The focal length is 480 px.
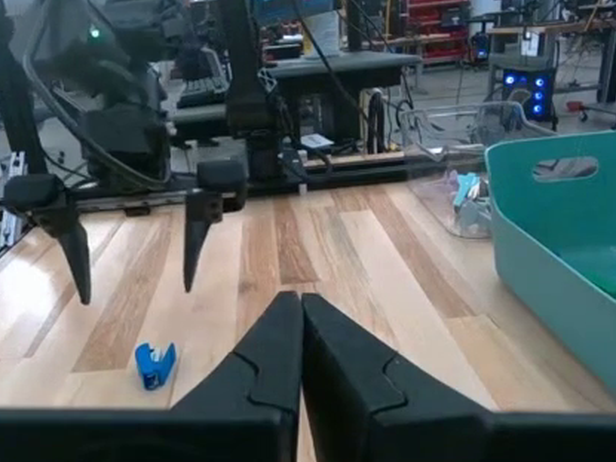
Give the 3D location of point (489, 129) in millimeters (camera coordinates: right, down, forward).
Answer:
(265, -150, 744)

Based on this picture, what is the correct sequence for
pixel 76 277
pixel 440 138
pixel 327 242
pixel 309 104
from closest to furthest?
pixel 76 277
pixel 327 242
pixel 440 138
pixel 309 104

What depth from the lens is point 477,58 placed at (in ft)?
13.649

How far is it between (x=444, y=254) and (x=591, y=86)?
4038mm

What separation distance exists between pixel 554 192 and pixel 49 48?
1.495 feet

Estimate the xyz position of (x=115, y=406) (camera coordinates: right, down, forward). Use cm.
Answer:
(-13.9, 12.6, 33.5)

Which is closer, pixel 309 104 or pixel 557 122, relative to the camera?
pixel 309 104

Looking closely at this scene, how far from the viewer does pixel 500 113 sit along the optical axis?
2.454 feet

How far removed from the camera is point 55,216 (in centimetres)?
34.6

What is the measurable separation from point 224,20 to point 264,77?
9.6 cm

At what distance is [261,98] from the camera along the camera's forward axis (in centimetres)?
67.6

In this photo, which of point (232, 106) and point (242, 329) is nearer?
point (242, 329)

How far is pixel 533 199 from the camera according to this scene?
0.485 metres

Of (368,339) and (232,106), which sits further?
(232,106)

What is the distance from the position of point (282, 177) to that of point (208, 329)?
37.9 cm

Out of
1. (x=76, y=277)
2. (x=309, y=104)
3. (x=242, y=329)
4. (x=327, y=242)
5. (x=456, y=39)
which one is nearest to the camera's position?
(x=76, y=277)

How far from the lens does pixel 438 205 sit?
0.646 meters

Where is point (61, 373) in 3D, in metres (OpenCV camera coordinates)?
(-0.199, 0.115, 0.370)

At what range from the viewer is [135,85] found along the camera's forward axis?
38.0 cm

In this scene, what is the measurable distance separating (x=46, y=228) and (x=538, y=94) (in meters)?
3.608

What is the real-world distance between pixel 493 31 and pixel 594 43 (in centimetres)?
93.2

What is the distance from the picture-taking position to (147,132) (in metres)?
0.339

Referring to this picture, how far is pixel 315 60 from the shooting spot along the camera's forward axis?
50.91 inches
